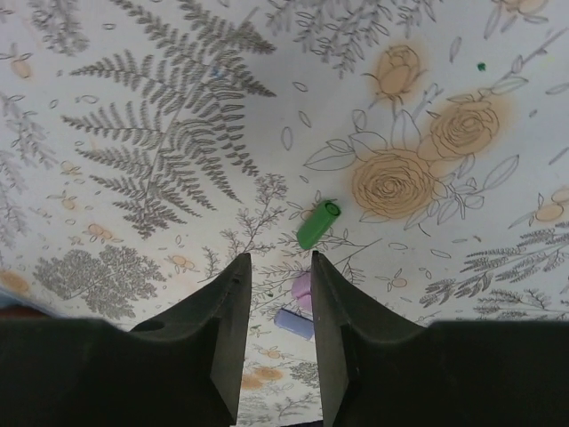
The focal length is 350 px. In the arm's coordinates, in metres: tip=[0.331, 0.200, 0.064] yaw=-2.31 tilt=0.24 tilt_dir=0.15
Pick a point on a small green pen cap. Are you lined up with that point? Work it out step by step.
Small green pen cap: at (326, 211)
Spot straight below the gripper: (300, 191)
Offset right in the image ~ 0.015 m
Offset up in the image ~ -0.006 m
Image right, in the arm's axes = (cos(yaw), sin(yaw)) = (cos(-2.31), sin(-2.31)) = (-0.674, -0.739)
Image up, in the arm's axes = (-sin(yaw), cos(yaw)) = (0.739, -0.674)
Move = offset right * image right + offset up * image up = 0.015 * (-0.674, -0.739) + (-0.006) * (0.739, -0.674) = (-0.015, -0.007) m
New position = tip + move = (0.331, 0.200) + (-0.015, -0.007) = (0.316, 0.193) m
Distance to move = sqrt((-0.015)**2 + (-0.007)**2) = 0.017 m
Lined up (within 0.02 m)? 0.017 < 0.02, so yes
